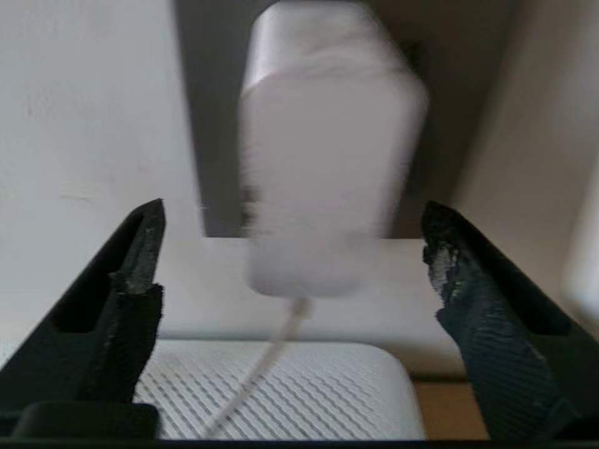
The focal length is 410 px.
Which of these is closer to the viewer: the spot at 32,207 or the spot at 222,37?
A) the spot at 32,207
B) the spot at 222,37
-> B
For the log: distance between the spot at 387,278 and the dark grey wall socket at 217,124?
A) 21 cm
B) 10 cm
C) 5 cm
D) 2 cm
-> B
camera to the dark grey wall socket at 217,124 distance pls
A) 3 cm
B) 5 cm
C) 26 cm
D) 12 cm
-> D
